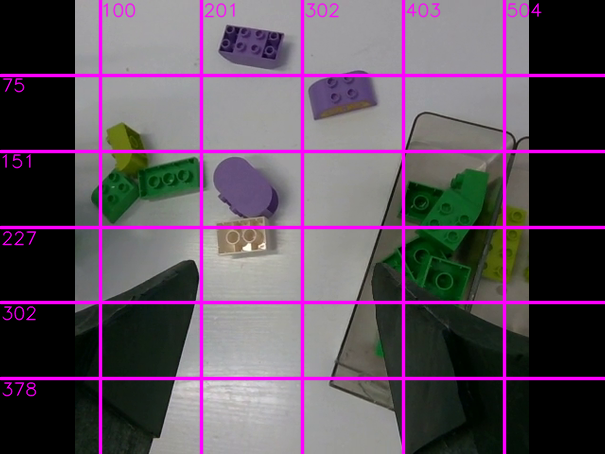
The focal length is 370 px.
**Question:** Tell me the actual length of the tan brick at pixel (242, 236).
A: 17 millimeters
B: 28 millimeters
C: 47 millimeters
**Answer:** C

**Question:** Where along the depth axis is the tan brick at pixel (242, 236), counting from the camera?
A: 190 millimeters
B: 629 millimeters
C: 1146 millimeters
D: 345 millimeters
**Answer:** D

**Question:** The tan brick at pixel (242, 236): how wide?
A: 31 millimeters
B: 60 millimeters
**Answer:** A

